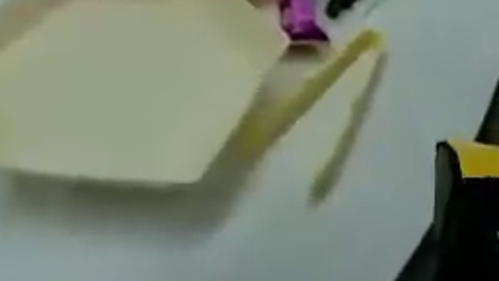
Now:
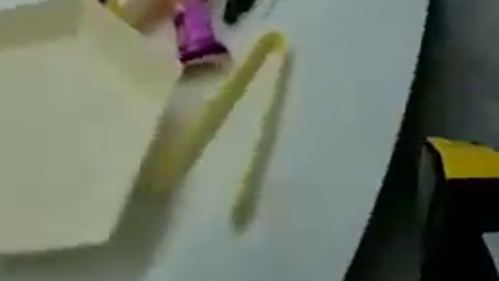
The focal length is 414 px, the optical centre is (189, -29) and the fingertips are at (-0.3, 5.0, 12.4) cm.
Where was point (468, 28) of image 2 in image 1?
out of view
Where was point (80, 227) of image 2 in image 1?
[171, 166]
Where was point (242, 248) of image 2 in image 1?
[318, 217]
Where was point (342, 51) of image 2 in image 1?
[431, 59]
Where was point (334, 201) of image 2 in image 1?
[408, 191]
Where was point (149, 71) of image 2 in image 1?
[255, 39]
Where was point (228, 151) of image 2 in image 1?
[316, 128]
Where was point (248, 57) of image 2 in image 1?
[346, 48]
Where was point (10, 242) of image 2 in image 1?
[92, 173]
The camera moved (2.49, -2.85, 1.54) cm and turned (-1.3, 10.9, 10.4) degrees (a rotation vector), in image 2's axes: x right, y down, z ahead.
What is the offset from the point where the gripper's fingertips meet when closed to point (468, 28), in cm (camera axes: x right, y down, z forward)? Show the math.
Same point in image 1: out of view, so can't triangulate
Depth by eye ~ 26.3 cm
Right of the camera ~ 21.5 cm
Down from the camera ~ 4.3 cm
From the fingertips = (right, down, depth) - fingertips = (21.5, 4.3, 26.3) - (-0.3, 5.0, 12.4) = (21.8, -0.7, 13.9) cm
If I closed now, would that point be between the fingertips? no
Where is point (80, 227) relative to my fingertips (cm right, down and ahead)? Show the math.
Same point in image 1: (171, 166)
Lens distortion: too large to triangulate
Depth by eye ~ 18.0 cm
Right of the camera ~ -5.6 cm
Down from the camera ~ 13.3 cm
From the fingertips = (right, down, depth) - fingertips = (-5.6, 13.3, 18.0) - (-0.3, 5.0, 12.4) = (-5.3, 8.3, 5.6) cm
If I closed now, would that point be between the fingertips? no
